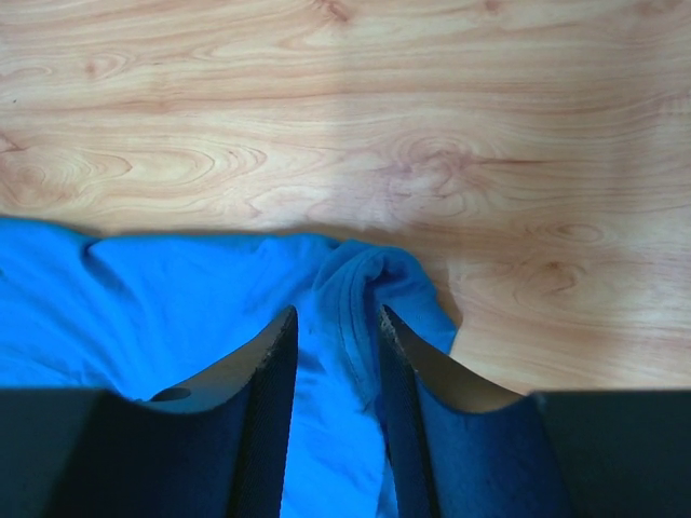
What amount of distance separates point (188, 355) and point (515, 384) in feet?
0.59

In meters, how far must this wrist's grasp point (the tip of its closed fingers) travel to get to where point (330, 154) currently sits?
0.07

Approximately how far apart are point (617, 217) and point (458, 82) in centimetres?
6.9

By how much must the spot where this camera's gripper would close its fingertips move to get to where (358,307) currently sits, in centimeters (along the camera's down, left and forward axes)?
(-0.2, -0.8, 0.7)

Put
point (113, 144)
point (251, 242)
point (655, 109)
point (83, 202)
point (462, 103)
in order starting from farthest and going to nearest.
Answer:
point (83, 202), point (113, 144), point (251, 242), point (462, 103), point (655, 109)

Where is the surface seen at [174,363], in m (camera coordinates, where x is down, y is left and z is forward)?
(0.065, 0.102, 0.255)

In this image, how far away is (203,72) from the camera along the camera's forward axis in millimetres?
191

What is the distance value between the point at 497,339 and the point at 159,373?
20.7 centimetres

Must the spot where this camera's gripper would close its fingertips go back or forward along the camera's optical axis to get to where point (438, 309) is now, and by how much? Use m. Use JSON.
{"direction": "forward", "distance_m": 0.021}

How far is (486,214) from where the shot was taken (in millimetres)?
153

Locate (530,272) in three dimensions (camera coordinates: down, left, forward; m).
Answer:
(0.006, -0.070, 0.153)

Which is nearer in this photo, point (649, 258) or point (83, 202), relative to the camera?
point (649, 258)

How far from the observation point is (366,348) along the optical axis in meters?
0.16

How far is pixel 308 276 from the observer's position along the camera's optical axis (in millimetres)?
187

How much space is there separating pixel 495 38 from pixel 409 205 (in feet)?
0.21

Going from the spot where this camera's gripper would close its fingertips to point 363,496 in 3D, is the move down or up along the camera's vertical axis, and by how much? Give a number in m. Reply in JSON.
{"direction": "down", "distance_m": 0.105}

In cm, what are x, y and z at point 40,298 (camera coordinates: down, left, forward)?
(3.1, 22.4, 30.9)

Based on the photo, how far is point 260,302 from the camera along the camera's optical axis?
0.21m

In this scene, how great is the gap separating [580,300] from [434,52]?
0.10 metres

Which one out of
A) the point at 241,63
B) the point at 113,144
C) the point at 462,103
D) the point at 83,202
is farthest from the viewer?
the point at 83,202

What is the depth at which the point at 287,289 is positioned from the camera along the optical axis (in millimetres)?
196

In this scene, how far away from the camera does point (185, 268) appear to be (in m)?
0.23

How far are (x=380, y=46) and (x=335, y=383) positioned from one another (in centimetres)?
13.0

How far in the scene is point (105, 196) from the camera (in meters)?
0.25

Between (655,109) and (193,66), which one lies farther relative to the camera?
(193,66)

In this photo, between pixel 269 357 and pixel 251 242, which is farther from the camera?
pixel 251 242

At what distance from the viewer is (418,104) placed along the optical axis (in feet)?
0.50
